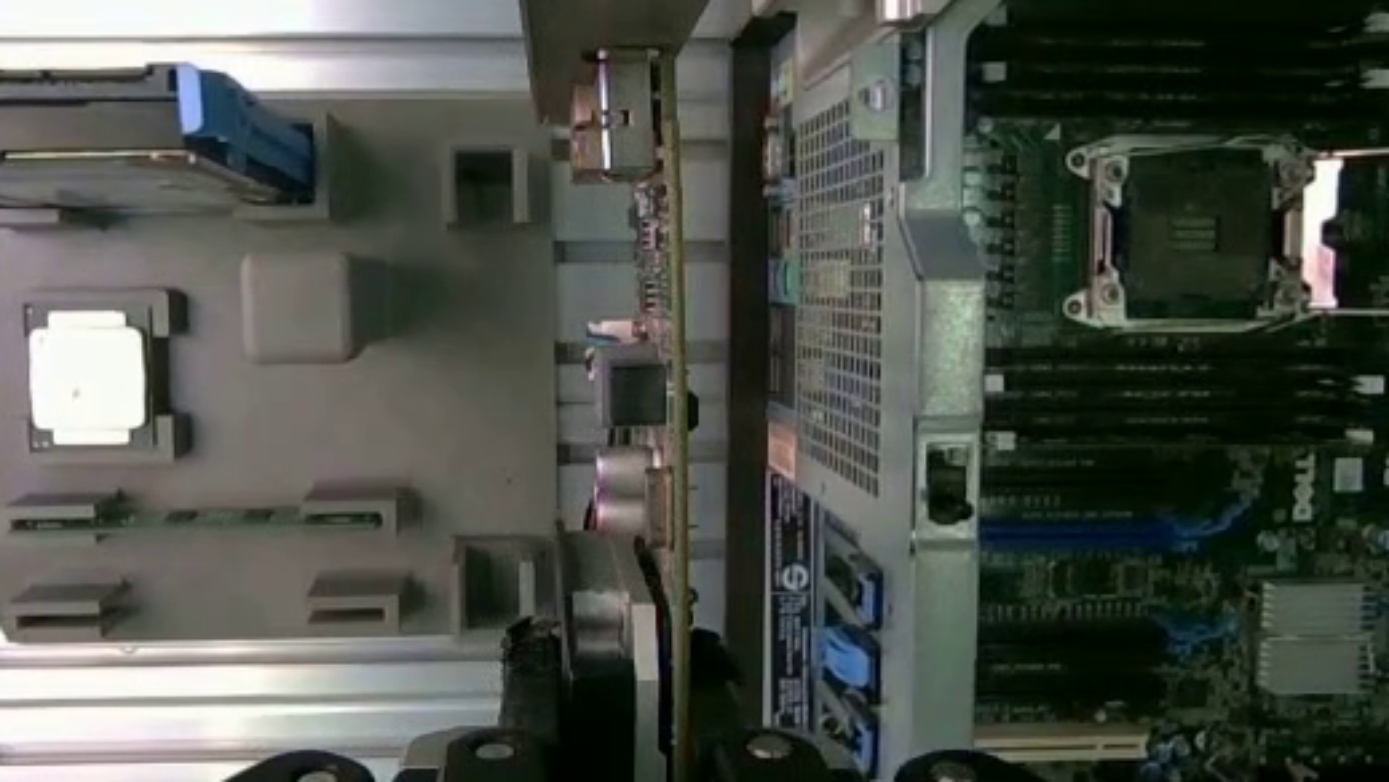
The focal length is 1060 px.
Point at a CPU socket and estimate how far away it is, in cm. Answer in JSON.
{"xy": [1192, 215], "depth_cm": 40.0}
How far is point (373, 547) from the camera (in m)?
0.41
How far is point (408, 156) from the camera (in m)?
0.40
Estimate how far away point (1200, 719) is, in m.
0.41
